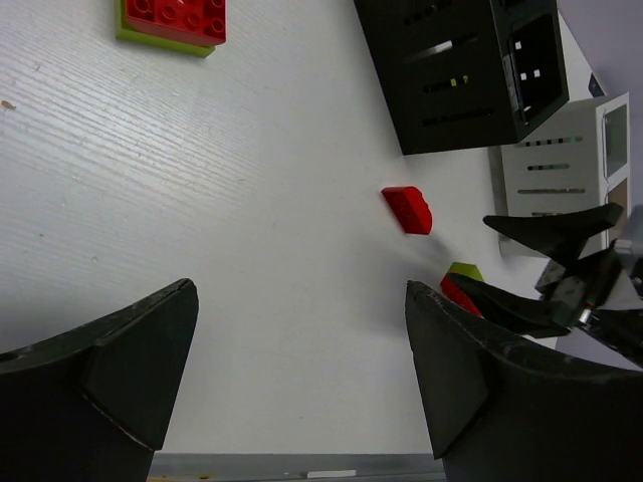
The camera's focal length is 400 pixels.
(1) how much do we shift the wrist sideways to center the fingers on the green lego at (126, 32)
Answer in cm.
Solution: left by 11.9cm
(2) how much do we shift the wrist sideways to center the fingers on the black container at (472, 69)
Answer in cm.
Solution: right by 13.7cm
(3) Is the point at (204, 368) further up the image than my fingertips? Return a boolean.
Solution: false
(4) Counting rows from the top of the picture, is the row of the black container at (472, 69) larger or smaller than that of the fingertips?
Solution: smaller
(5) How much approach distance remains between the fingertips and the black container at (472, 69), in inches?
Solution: about 9.5in
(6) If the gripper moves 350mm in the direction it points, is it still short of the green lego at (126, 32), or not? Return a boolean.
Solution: false
